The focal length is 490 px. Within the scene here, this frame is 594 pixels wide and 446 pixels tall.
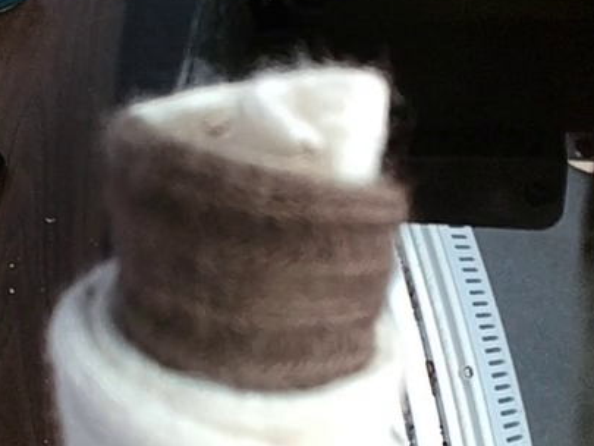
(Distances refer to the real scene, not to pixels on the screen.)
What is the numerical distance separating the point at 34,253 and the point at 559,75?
14.75 inches

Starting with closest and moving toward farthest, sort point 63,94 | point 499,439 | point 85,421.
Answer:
point 85,421
point 499,439
point 63,94

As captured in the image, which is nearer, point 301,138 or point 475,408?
point 301,138

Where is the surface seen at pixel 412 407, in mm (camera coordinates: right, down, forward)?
(91, 140, 356)

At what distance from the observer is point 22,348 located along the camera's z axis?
0.308 m

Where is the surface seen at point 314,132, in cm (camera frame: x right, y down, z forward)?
(0.2, -1.0, 5.4)

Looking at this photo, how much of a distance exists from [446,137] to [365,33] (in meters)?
0.027

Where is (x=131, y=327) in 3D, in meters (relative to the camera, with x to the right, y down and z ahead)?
(-0.019, 0.012, 0.053)

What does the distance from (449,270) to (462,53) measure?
0.379m

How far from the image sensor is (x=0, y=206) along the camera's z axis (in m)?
0.361

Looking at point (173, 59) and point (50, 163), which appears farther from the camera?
point (50, 163)

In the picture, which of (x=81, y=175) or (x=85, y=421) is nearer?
(x=85, y=421)

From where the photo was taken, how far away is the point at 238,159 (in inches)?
2.08

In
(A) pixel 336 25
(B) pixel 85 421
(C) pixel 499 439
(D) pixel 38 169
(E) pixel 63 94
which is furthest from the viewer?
(E) pixel 63 94

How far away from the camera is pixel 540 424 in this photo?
0.369 meters

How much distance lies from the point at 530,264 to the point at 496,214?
40.9 cm

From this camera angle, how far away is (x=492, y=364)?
0.389 m

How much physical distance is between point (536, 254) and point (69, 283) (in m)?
0.435

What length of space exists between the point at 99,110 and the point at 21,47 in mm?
144

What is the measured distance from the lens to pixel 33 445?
0.275 meters

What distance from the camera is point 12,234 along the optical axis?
13.82 inches

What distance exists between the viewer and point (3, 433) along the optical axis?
27.3 cm

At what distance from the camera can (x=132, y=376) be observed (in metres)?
0.052
